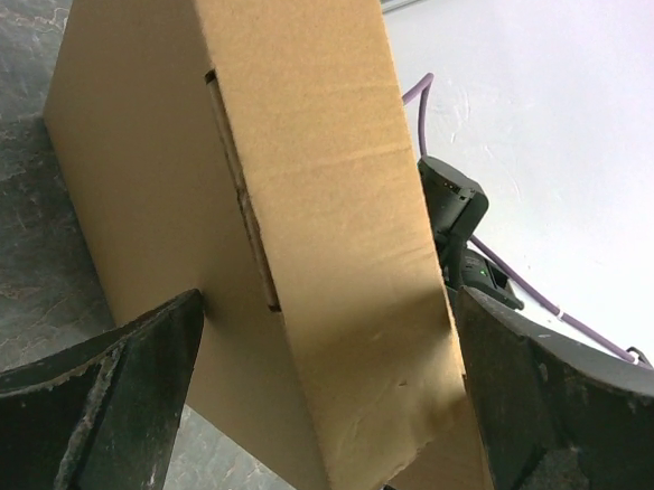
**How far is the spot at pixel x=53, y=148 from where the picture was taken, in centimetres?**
30.4 cm

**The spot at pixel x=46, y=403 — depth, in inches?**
2.7 in

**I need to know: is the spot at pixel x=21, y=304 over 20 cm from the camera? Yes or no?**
yes

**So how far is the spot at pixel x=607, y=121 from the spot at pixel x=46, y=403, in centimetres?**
87.0 cm

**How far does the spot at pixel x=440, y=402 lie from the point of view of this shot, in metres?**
0.136 m

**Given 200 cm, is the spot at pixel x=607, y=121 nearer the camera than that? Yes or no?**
yes

